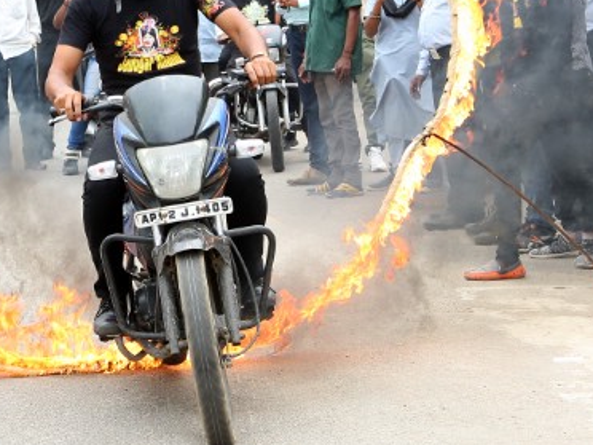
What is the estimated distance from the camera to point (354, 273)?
7.24 metres

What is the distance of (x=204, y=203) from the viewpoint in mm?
5639

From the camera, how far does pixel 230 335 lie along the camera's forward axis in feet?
18.6

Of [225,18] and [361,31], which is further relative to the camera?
[361,31]

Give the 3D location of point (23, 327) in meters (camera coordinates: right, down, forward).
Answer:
(-1.27, 0.49, 7.44)

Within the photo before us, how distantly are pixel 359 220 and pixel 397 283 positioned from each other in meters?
2.48

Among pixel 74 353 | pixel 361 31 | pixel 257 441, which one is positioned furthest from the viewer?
pixel 361 31

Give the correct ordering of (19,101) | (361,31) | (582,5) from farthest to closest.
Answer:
(19,101)
(361,31)
(582,5)

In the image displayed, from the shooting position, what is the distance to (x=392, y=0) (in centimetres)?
1140

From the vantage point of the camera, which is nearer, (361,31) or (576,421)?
(576,421)

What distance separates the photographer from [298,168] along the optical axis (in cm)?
1440

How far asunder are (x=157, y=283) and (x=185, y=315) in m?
0.45

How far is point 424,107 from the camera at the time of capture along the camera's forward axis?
1148 centimetres

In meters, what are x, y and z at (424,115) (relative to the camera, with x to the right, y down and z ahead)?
(0.91, -0.76, 11.54)

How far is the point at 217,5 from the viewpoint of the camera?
6.69 metres

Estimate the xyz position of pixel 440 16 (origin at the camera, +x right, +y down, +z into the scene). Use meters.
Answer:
(0.93, -1.33, 10.38)

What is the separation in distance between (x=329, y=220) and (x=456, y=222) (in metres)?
0.88

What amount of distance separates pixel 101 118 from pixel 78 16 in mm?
569

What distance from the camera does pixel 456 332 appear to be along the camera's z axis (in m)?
7.48

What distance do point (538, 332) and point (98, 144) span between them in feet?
7.64

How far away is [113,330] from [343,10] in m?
6.22

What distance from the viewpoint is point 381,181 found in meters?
13.0

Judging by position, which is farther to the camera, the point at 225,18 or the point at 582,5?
the point at 582,5
